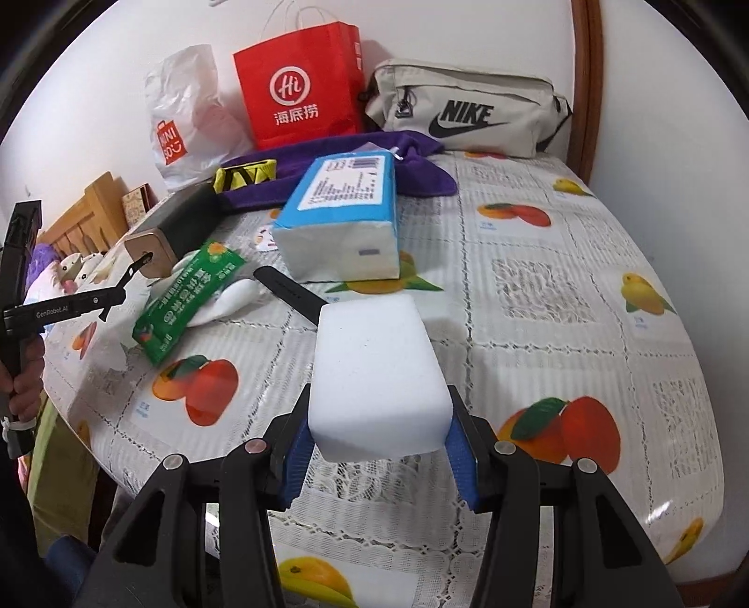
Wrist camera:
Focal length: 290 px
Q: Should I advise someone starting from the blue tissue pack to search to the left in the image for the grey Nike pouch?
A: No.
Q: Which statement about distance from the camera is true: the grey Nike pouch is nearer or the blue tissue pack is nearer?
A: The blue tissue pack is nearer.
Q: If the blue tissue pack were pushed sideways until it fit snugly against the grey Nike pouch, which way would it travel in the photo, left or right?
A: Right.
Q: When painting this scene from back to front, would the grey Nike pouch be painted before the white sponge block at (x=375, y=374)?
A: Yes.
